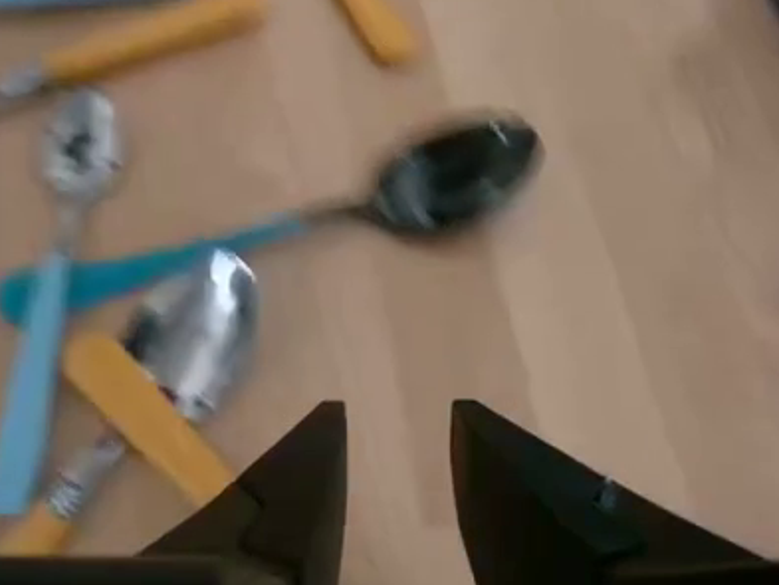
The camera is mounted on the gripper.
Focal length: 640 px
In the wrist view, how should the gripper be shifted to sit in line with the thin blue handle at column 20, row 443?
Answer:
Left 10.9 cm and down 5.2 cm.
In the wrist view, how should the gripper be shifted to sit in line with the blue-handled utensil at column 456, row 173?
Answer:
Right 3.2 cm and up 2.2 cm.
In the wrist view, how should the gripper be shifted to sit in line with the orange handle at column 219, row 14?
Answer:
Left 6.0 cm and up 7.9 cm.
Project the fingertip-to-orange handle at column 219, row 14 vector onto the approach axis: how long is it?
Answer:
Roughly 19.8 cm.
